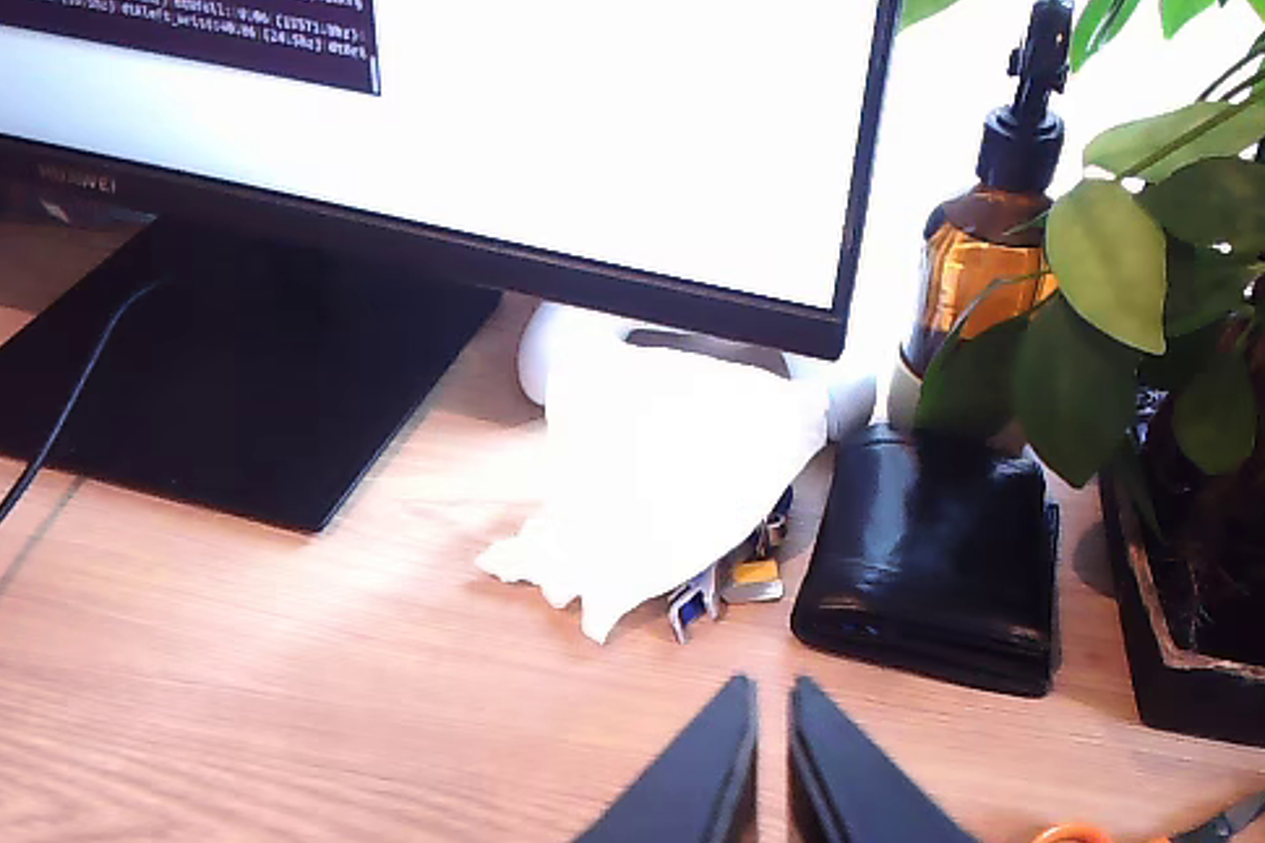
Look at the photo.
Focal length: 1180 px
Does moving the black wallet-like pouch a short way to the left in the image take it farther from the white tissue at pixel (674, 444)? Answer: no
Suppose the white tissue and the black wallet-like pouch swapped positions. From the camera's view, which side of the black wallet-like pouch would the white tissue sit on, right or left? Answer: right
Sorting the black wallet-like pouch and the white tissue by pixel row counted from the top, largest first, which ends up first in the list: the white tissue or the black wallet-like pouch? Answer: the black wallet-like pouch
